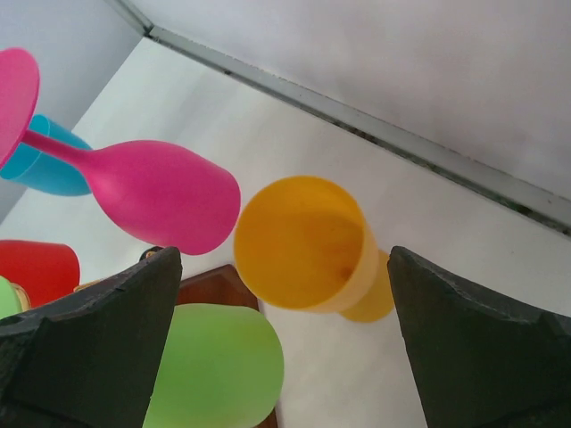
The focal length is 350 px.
Determine whether the gripper is lined up with the orange cup at x=308, y=256 to a tolerance of 5 centimetres. Write 1 for yes and 0 for no.
=> 0
Find: distance between gripper tips and the blue bowl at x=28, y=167. A rough figure will do.
=> approximately 39 centimetres
By how much should the gripper move forward to bring its tips level with the orange cup at x=308, y=256? A rough figure will do.
=> approximately 7 centimetres
